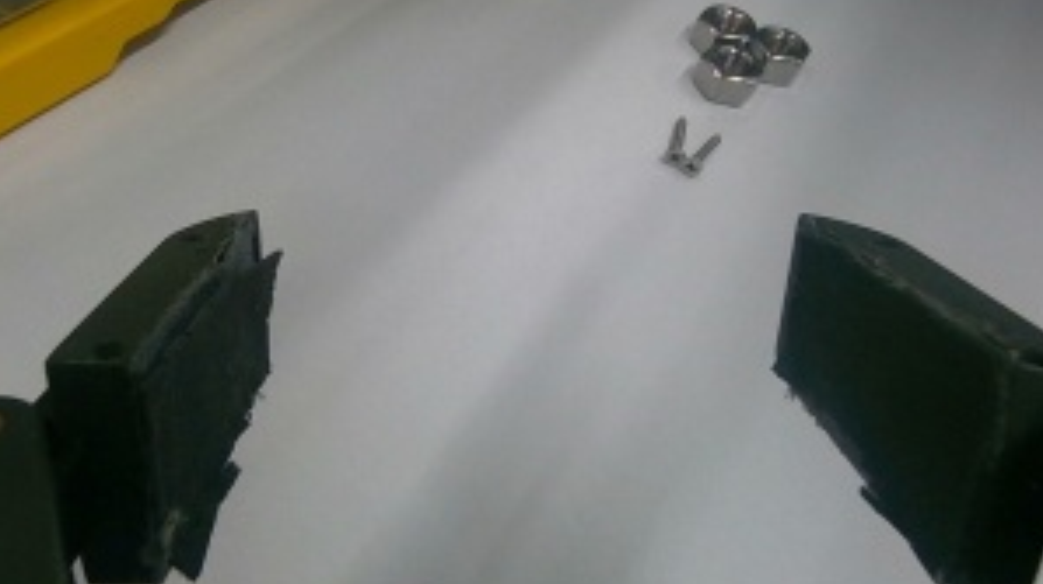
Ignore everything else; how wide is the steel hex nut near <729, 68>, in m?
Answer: 0.020 meters wide.
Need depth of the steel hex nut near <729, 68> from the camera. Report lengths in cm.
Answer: Maybe 27.4 centimeters.
